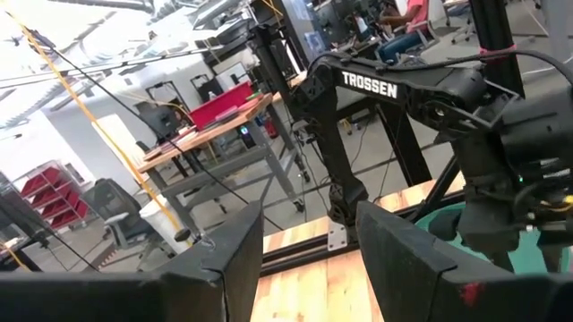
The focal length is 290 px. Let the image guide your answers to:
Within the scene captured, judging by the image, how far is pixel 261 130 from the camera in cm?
251.3

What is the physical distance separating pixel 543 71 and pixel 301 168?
247.8 centimetres

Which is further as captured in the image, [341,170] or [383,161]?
[383,161]

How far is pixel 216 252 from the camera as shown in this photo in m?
0.066

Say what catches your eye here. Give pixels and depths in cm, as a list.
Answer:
- teal plate (530, 254): 47.1 cm

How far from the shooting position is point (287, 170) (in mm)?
2648

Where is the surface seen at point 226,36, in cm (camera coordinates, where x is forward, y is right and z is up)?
(516.5, -110.9, 229.0)

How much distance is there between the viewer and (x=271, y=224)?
2.691 metres

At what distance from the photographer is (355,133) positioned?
3.705 metres

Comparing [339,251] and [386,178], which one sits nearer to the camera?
[339,251]

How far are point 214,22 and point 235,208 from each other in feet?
11.599

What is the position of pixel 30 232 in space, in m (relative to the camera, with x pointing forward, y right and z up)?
(2.233, -2.010, -0.530)

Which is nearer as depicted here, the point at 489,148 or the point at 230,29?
the point at 489,148

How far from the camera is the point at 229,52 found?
5167 mm

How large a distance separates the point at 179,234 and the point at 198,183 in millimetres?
1619

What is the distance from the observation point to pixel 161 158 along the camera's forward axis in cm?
249.8

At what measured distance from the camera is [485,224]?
321mm

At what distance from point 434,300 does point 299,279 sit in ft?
2.249
